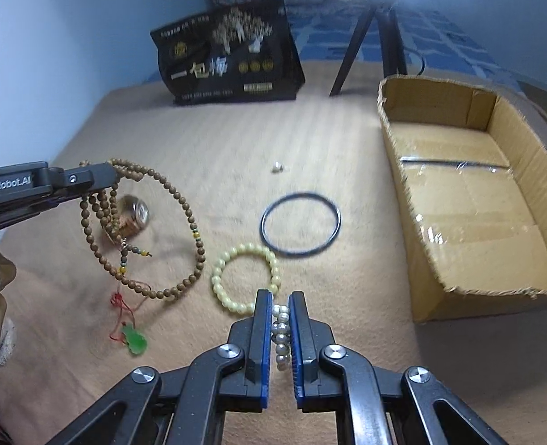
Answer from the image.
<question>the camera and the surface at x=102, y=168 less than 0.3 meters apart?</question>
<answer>yes</answer>
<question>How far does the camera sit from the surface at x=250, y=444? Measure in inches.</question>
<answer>5.5</answer>
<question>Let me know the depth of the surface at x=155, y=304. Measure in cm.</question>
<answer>22.1</answer>
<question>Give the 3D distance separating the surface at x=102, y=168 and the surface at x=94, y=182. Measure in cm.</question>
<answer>1.3</answer>
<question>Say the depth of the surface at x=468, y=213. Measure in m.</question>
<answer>0.209</answer>
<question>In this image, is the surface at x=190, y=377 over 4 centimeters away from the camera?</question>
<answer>yes</answer>
